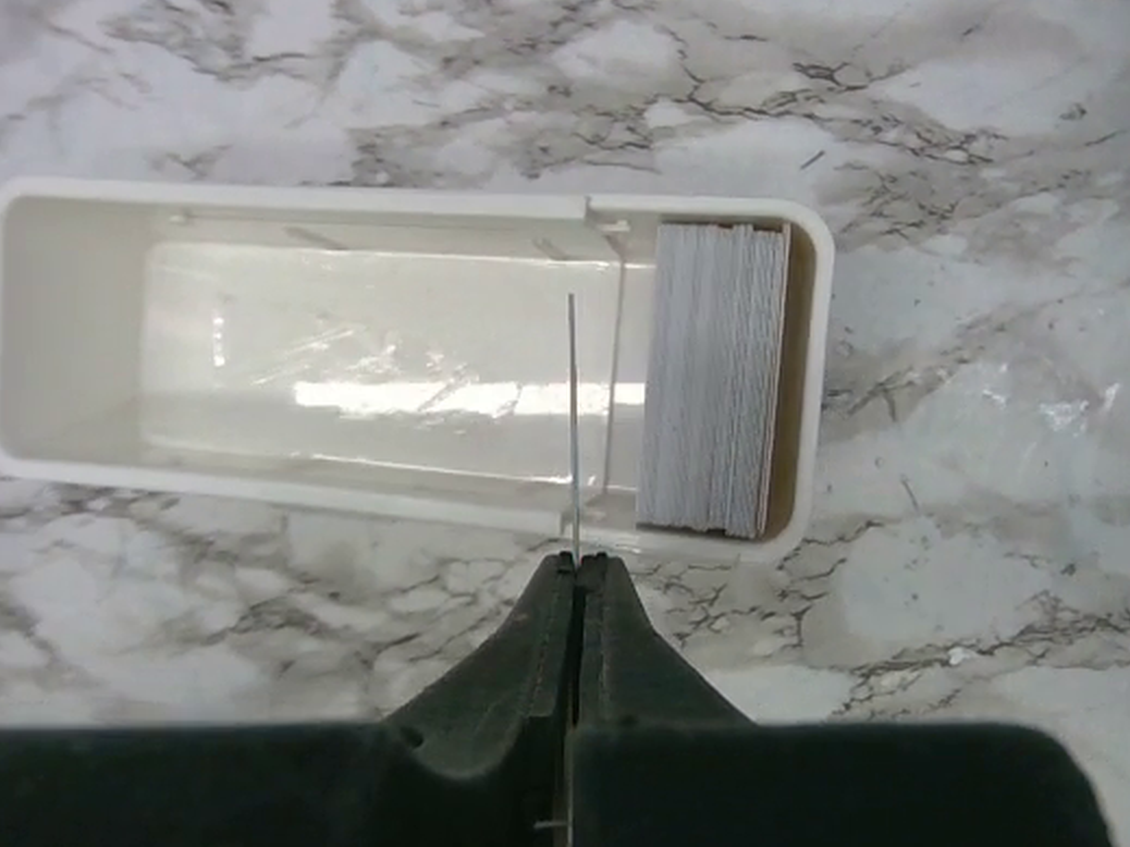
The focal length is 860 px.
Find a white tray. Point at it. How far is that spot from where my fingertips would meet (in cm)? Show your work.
Where the fingertips would meet: at (591, 577), depth: about 14.9 cm
White tray: at (345, 349), depth: about 31.8 cm
Forward = object depth - fingertip depth = 31.8 - 14.9 = 16.9 cm
Right of the fingertips: about -9.9 cm
Down from the fingertips: about -6.3 cm
Total distance = sqrt(forward^2 + right^2 + down^2) = sqrt(16.9^2 + (-9.9)^2 + (-6.3)^2) = 20.6 cm
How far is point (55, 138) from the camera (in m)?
0.34
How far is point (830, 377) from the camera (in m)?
0.29
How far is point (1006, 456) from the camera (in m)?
0.28
